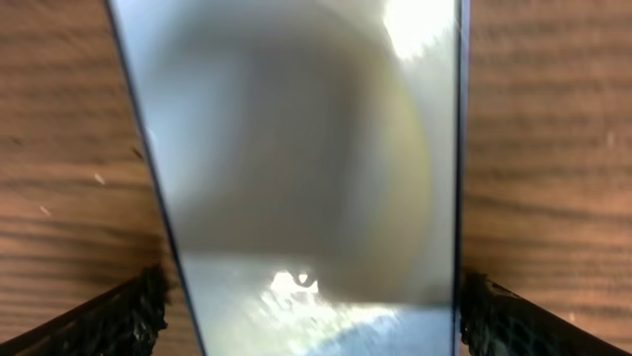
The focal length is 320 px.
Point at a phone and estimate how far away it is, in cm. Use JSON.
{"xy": [297, 93], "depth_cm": 8.0}
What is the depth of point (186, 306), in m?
0.099
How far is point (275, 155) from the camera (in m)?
0.084
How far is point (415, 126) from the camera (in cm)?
8.2
